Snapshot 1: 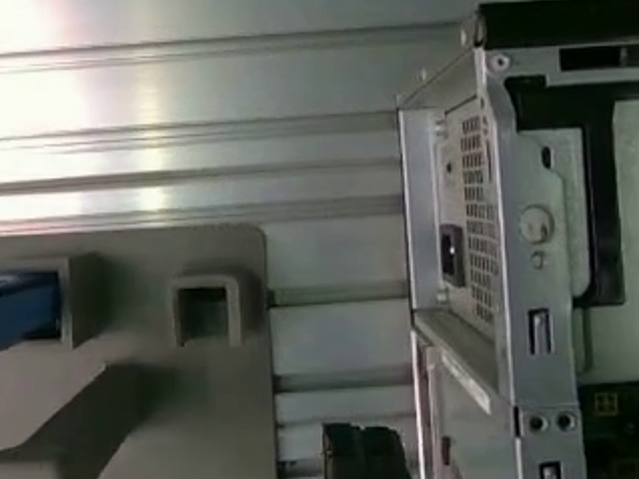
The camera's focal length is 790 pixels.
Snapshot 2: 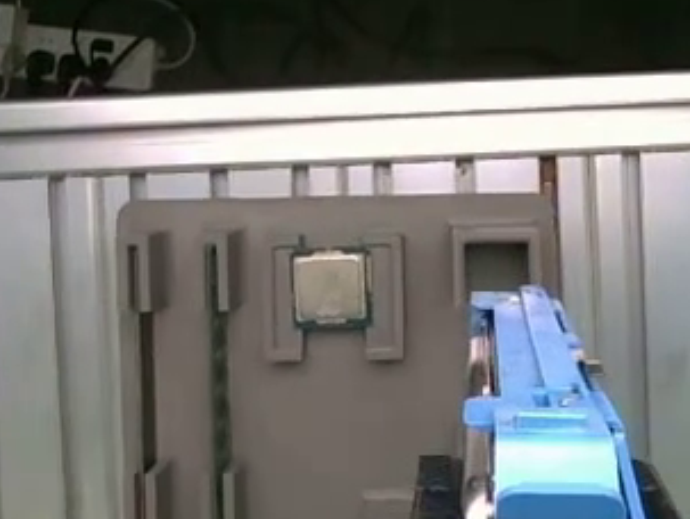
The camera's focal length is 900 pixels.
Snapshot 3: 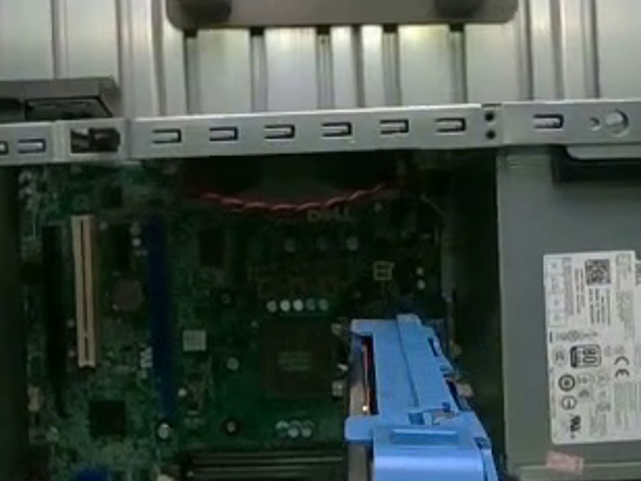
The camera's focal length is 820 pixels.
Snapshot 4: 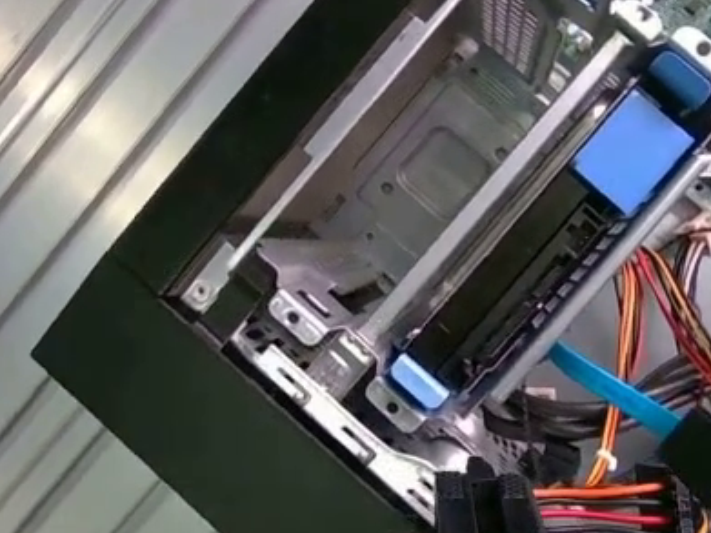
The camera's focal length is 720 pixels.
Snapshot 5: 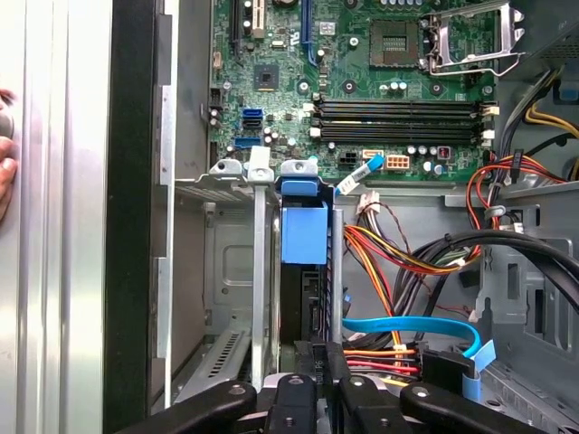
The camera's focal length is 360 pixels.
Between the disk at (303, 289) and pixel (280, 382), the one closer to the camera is pixel (280, 382).
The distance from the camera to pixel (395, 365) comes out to 17 centimetres.
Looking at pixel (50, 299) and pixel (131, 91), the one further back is pixel (50, 299).
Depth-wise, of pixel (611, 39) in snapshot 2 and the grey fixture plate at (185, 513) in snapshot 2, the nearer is the grey fixture plate at (185, 513) in snapshot 2.
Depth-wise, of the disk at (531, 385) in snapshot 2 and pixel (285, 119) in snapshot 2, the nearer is the disk at (531, 385) in snapshot 2.
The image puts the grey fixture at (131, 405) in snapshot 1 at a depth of 36 centimetres.
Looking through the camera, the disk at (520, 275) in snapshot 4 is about 19 centimetres away.
